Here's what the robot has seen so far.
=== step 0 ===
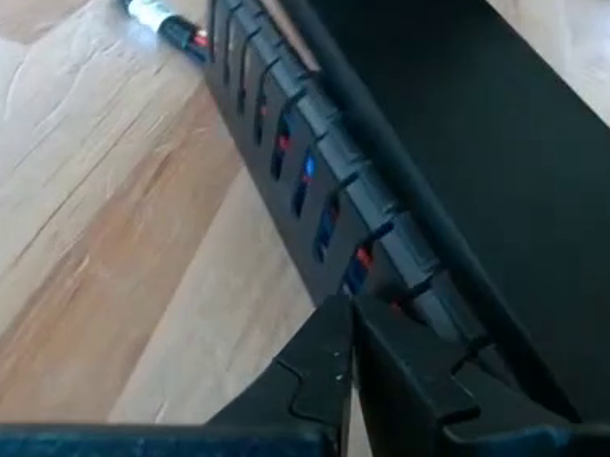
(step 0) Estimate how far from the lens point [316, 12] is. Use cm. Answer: approximately 12.9 centimeters
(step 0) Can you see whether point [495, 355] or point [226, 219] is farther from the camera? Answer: point [226, 219]
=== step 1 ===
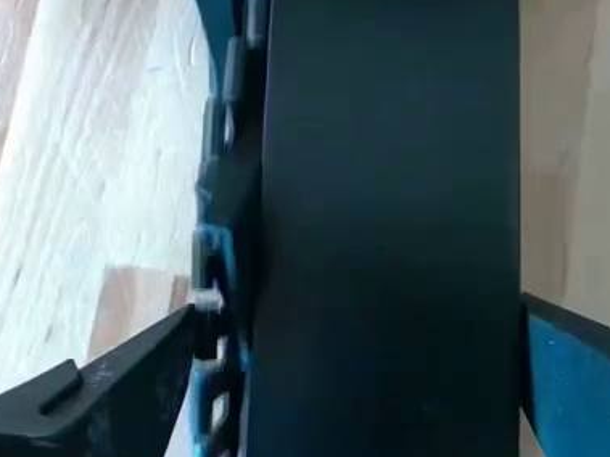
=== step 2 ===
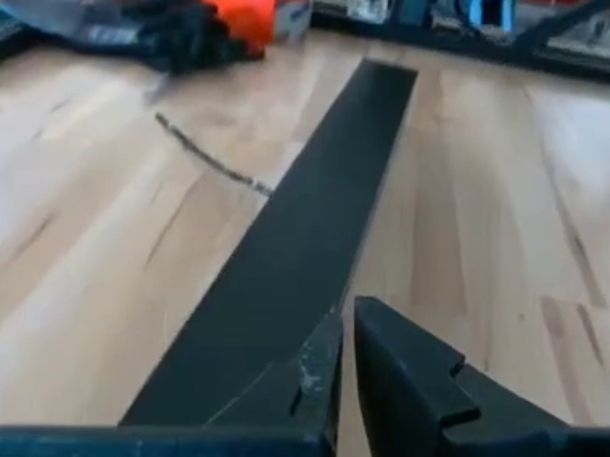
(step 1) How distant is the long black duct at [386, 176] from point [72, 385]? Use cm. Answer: approximately 6.5 centimeters
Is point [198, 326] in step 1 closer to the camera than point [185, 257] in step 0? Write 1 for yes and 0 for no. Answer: 1
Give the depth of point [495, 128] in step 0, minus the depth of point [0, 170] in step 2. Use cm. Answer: -22.6 centimeters
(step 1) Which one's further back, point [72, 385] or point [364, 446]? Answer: point [364, 446]
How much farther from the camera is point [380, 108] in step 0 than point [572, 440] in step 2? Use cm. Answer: 7.5 centimeters
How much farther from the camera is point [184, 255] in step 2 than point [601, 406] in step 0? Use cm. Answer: 21.7 centimeters
